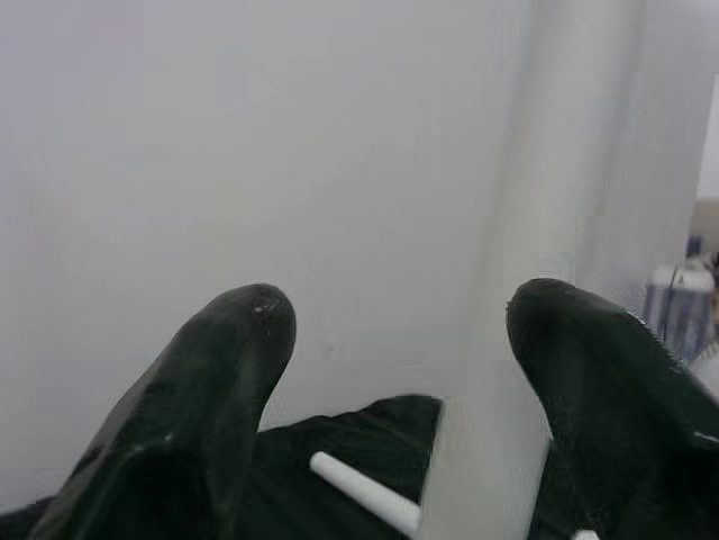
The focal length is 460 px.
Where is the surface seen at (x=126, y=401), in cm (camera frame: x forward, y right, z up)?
(6.2, -3.2, -1.8)

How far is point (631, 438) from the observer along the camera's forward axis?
6.2 cm

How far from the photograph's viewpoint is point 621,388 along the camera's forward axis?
64 mm

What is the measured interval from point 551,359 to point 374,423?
0.60 metres

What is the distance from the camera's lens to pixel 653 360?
0.209 feet

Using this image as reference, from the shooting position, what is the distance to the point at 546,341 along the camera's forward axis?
0.08 metres

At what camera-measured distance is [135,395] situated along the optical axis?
62mm

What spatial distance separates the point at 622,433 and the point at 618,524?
14 mm

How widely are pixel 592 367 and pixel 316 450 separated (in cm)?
56.1

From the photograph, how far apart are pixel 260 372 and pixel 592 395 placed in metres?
0.06

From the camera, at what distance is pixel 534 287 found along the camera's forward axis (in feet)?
0.30

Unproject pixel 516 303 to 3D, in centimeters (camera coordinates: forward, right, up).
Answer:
(9.7, 3.3, -0.7)

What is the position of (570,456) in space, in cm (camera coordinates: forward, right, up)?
(7.5, 3.5, -3.1)

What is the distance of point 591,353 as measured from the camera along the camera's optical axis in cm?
7.1

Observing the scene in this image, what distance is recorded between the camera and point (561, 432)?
7.8cm

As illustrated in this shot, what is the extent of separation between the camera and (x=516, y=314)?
96mm

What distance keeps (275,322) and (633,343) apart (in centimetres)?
6.2
